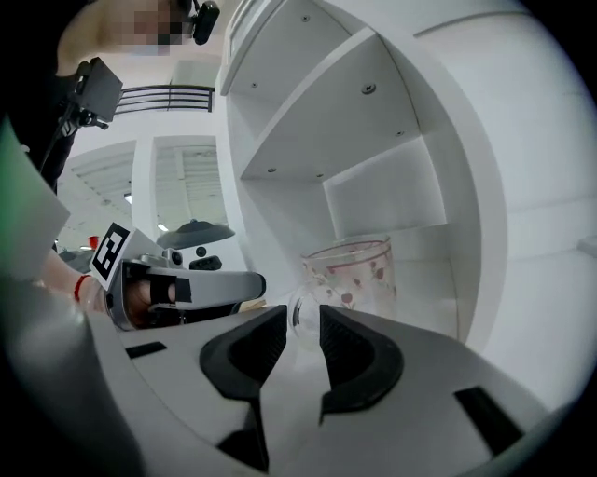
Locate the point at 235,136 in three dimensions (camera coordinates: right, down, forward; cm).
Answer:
(-12.8, -20.0, 22.7)

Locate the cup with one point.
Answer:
(359, 269)

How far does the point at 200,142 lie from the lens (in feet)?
4.611

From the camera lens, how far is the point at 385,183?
0.273 m

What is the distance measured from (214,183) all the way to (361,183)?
3437 mm

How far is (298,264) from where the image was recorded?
0.289 meters

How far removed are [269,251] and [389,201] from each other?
27.5 centimetres

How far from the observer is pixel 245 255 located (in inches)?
35.83

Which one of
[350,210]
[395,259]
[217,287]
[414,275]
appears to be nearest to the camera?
[217,287]

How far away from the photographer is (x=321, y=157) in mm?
229

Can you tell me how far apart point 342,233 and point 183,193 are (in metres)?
3.668

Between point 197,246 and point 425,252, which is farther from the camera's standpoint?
point 197,246

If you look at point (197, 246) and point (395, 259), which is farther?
point (197, 246)

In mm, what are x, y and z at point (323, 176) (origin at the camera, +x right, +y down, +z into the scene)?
(55, -151, 326)

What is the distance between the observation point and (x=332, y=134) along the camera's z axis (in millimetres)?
165

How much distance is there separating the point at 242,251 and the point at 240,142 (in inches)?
31.26

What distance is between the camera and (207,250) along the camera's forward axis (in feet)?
2.183

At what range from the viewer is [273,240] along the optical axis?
260mm
